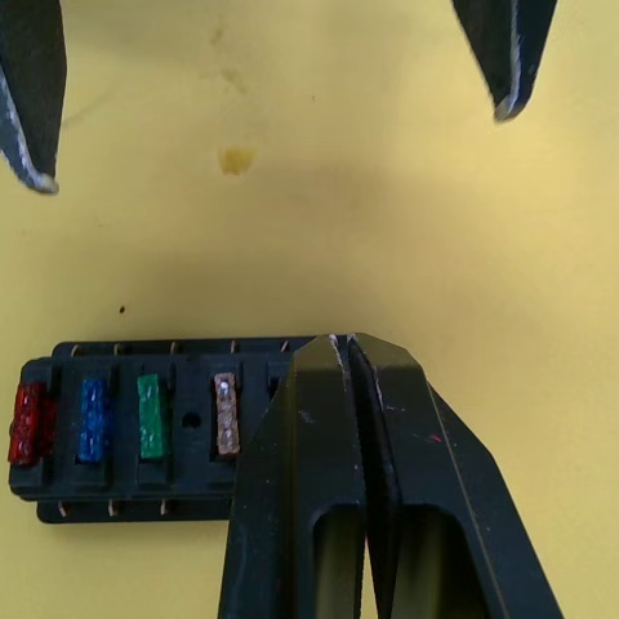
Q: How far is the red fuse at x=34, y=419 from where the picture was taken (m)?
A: 0.129 m
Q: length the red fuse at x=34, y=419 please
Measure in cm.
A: 2.0 cm
